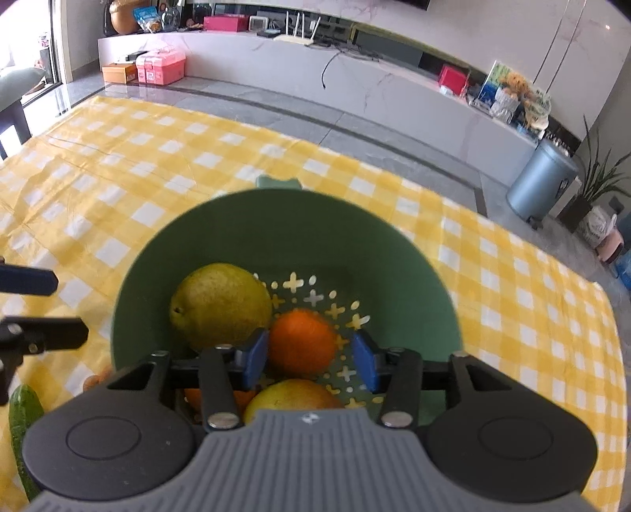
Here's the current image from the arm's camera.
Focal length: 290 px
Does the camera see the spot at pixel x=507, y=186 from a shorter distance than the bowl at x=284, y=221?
no
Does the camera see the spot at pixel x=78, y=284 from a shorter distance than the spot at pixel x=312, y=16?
yes
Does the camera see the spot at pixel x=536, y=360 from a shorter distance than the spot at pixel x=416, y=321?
no
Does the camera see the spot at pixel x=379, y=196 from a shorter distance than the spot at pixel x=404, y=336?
no
